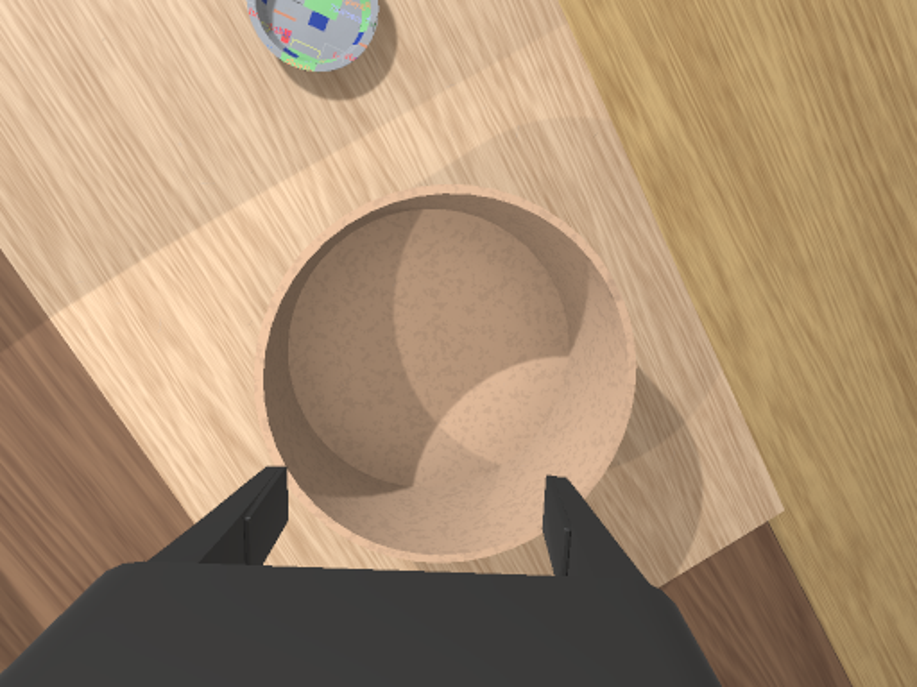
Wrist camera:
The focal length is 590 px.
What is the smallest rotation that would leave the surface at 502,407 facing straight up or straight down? approx. 0°
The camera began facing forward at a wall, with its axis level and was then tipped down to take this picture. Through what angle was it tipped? approx. 78°
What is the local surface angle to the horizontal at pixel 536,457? approx. 90°
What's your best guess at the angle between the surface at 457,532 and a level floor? approx. 90°
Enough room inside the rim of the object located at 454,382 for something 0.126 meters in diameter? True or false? true
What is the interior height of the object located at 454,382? approx. 0.094 meters
